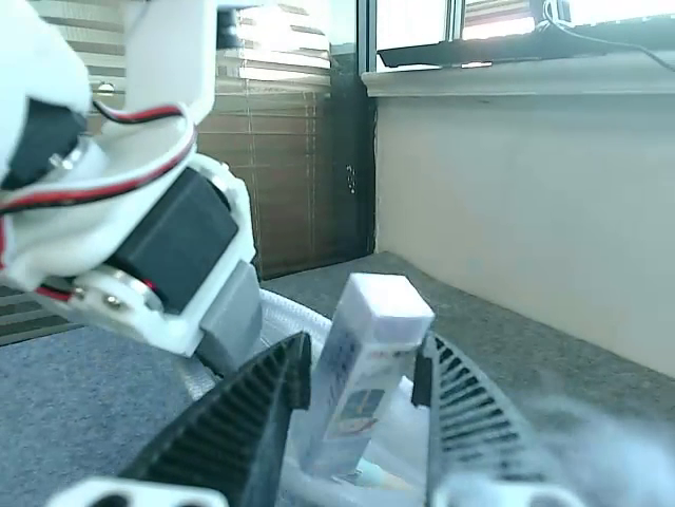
**Depth estimate for the spot at pixel x=597, y=414, please.**
About 39.1 cm.

**Please tell me the depth of the eraser at x=369, y=360 as seen from the camera.**
About 11.9 cm.

**Which of the two, the small white box at x=374, y=311 or the spot at pixel x=496, y=332, is further from the camera?**
The spot at pixel x=496, y=332.

**ok so the spot at pixel x=631, y=217 and the spot at pixel x=140, y=95, which one is further away from the camera in this shot**
The spot at pixel x=631, y=217.

